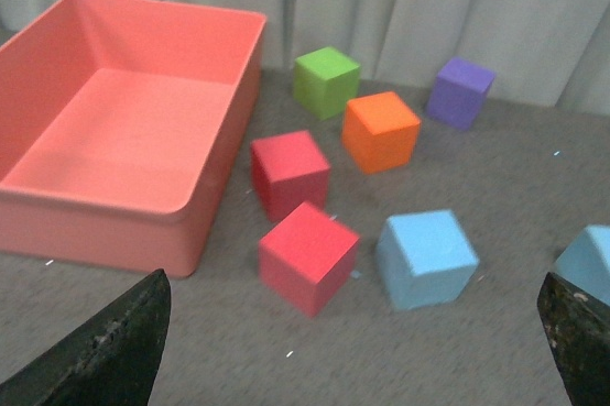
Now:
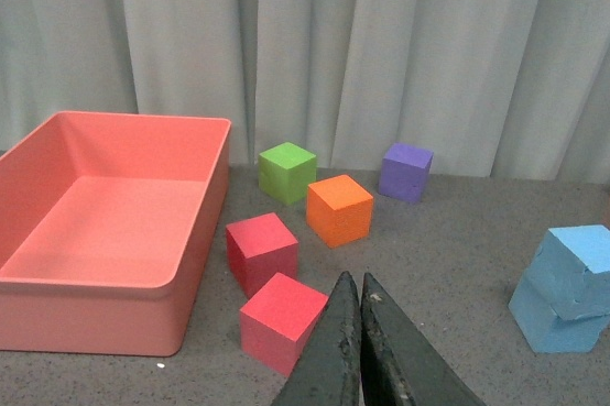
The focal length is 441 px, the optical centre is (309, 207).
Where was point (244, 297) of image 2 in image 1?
[267, 221]
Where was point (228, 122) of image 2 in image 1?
[263, 18]
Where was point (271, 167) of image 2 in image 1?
[308, 76]
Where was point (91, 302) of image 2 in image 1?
[100, 219]
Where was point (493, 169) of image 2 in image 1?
[561, 99]
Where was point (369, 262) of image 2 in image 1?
[406, 194]
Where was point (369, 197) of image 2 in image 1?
[415, 122]
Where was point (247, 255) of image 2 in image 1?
[272, 179]
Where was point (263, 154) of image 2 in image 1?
[300, 59]
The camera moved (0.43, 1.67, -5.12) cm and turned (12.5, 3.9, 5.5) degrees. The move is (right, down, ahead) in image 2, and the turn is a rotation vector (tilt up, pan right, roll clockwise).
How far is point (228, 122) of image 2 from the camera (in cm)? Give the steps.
In image 1: (263, 18)
Lens distortion: small
Without the rotation = (263, 18) rotated by (-12.5, -3.9, -5.5) degrees = (224, 129)
Shift in y = 129 - 122 = 7 px, too small to triangulate
Depth by eye ≈ 60.7 cm
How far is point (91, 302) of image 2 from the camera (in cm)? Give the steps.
In image 1: (100, 219)
Lens distortion: small
Without the rotation = (100, 219) rotated by (-12.5, -3.9, -5.5) degrees = (60, 343)
Shift in y = 343 - 302 = 41 px
Pixels from centre = 343 - 207 = 136 px
Depth = (focal length · move down - pixels from centre · move ahead) / shift = (441 · 1.67 - 136 · (-5.12)) / 41 = (736.47 - (-696.32)) / 41 = 1432.79 / 41 = 34.9 cm
